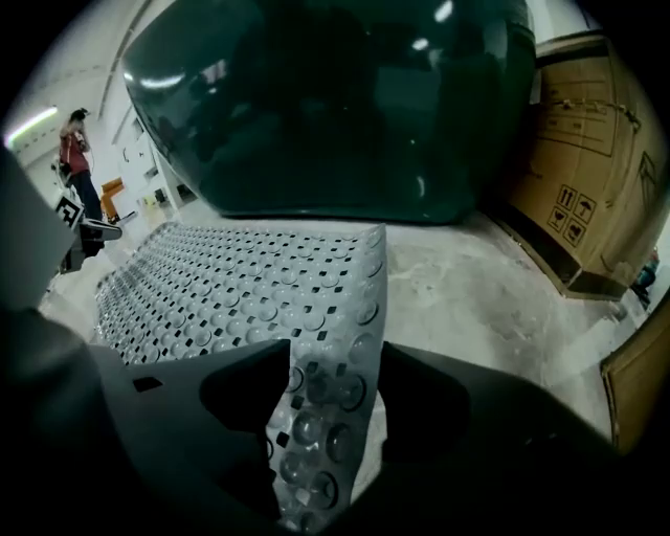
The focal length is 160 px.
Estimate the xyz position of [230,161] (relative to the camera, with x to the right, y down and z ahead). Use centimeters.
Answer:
(-22.2, -22.1, 26.6)

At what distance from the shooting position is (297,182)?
0.292 metres

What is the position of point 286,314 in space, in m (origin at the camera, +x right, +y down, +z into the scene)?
(-0.045, 0.046, 0.140)

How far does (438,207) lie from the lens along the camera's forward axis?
0.924 feet

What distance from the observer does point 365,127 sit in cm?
19.6

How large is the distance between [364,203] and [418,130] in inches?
6.41

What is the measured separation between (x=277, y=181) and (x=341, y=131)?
6.32 inches

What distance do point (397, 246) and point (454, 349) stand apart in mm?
188

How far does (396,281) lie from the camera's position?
21.3cm

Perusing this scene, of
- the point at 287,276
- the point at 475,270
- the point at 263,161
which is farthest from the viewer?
the point at 263,161

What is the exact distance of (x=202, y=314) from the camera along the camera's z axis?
0.451 feet

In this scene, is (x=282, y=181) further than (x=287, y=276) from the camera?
Yes

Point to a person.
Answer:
(79, 156)

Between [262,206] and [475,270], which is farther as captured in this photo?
[262,206]

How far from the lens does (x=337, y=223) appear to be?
342 mm

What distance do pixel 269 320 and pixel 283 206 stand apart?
28.6cm

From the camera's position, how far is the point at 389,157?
226 mm

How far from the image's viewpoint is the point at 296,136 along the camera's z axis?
221mm
